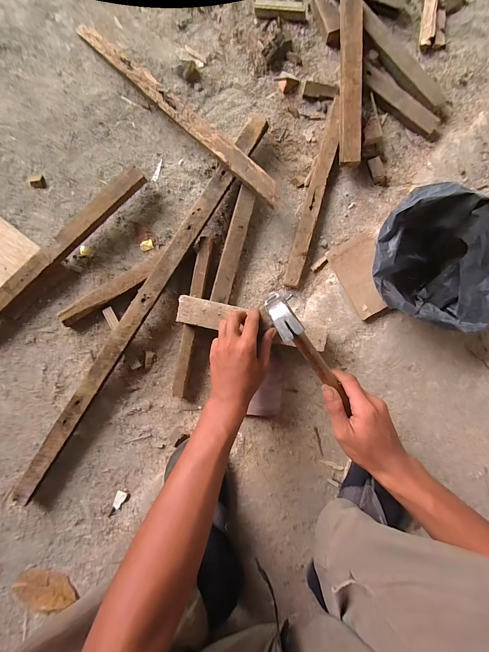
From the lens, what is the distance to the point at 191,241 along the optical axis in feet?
1.596

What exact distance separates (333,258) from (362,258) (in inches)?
1.84

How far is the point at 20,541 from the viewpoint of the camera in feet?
1.707

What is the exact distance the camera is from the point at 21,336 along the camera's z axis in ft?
1.728

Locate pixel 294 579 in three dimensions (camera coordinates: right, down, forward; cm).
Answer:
(8.7, 44.1, 50.1)

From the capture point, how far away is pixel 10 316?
1.707 feet

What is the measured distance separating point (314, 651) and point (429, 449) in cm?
33.2

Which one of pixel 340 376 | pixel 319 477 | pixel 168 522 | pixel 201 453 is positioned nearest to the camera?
pixel 168 522

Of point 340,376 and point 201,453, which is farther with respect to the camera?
point 340,376

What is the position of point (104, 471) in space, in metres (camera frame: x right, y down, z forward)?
(-0.252, 0.262, 0.518)

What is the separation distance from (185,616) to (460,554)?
12.68 inches

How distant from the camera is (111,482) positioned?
518 mm

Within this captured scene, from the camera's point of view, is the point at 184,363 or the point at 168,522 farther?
the point at 184,363

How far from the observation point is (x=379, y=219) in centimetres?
50.1

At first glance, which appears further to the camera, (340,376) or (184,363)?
(184,363)

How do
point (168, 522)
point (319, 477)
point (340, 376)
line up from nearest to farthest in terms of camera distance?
point (168, 522)
point (340, 376)
point (319, 477)

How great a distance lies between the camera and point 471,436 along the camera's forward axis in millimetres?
490

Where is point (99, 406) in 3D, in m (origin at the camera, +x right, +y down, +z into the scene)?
(-0.260, 0.144, 0.515)

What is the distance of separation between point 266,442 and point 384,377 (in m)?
0.233

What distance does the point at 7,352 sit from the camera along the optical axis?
0.525 m

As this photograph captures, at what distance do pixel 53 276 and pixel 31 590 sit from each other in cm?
56.4

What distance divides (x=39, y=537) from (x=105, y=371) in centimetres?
33.4

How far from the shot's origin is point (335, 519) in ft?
1.285
